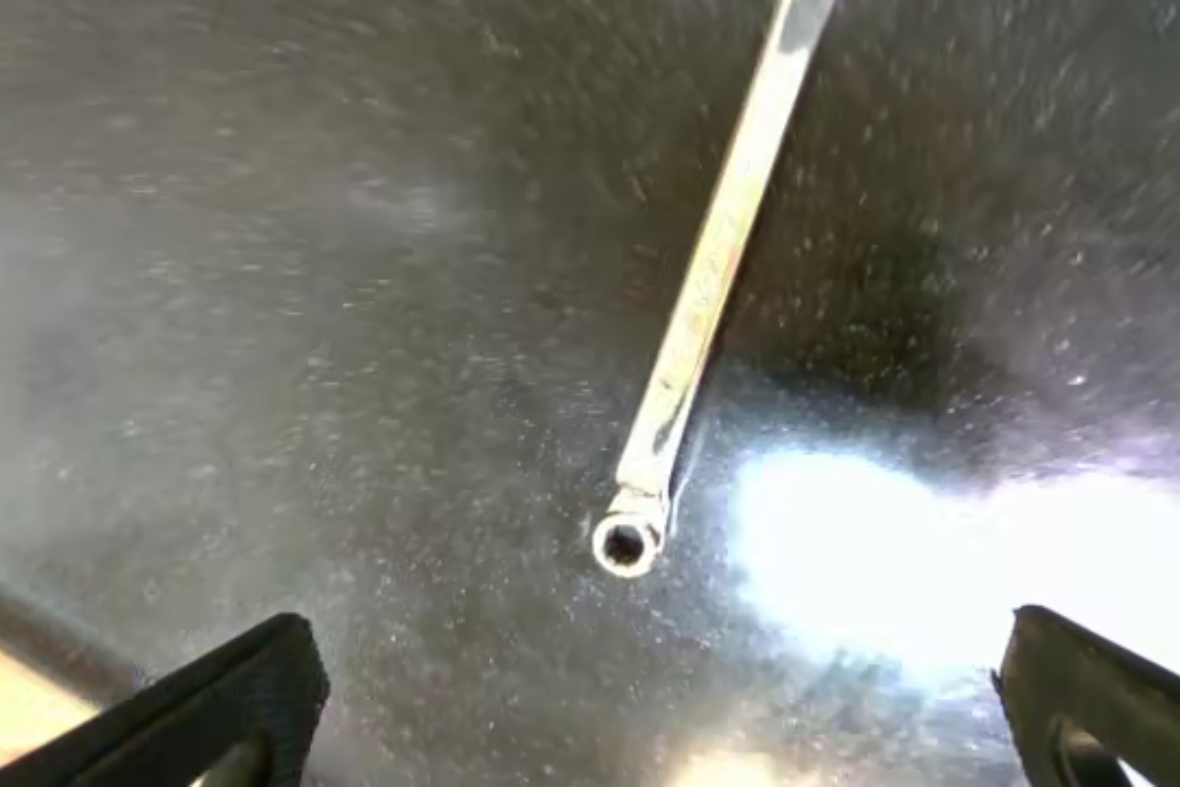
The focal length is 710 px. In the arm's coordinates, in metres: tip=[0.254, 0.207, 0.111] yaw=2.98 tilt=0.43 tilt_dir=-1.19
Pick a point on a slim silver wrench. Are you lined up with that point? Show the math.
Slim silver wrench: pixel (702, 307)
Spot straight below the gripper: (752, 496)
Error right in the image ≈ -0.013 m
Error up in the image ≈ 0.051 m
Image right, in the arm's axes = (cos(yaw), sin(yaw)) = (cos(2.98), sin(2.98)) = (-0.987, 0.161)
Image up, in the arm's axes = (-sin(yaw), cos(yaw)) = (-0.161, -0.987)
Move = error right × image right + error up × image up = -0.013 × (-0.987, 0.161) + 0.051 × (-0.161, -0.987) = (0.005, -0.052) m
New position = tip + move = (0.254, 0.207) + (0.005, -0.052) = (0.259, 0.155) m
Length of the move = √(0.005² + (-0.052)²) = 0.052 m
Lined up (within 0.02 m)? 0.052 ≥ 0.02, so no
